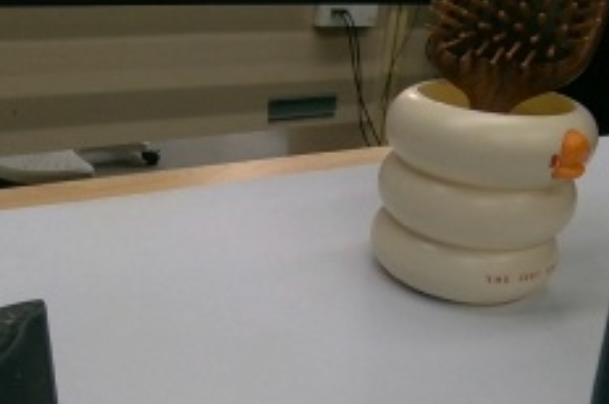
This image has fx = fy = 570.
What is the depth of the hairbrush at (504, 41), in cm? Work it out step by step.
True size ≈ 7.8 cm
Edge pixels: (429, 41), (597, 41)
Apparent size = 597 − 429 = 168 px
Distance from the camera = focal length × true size ÷ apparent size = 570 × 7.8 ÷ 168 = 26.5 cm
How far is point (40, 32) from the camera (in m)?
1.235
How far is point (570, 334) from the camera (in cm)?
28.2
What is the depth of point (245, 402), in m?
0.233
